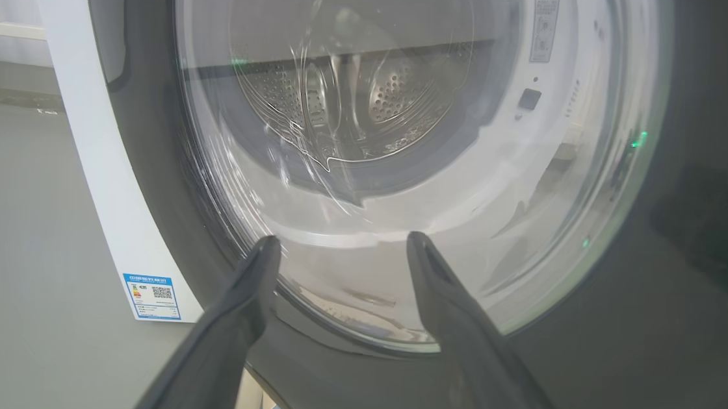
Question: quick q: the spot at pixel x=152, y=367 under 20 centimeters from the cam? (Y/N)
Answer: N

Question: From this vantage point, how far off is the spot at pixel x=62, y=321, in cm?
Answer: 48.5 centimeters

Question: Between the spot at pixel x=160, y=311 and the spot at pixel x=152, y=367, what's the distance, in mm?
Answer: 80 millimeters

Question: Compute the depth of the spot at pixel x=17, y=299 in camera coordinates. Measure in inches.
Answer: 19.3 inches

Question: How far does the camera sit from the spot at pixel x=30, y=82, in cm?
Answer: 93.1 centimeters

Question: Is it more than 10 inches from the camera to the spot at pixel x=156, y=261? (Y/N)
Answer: Y

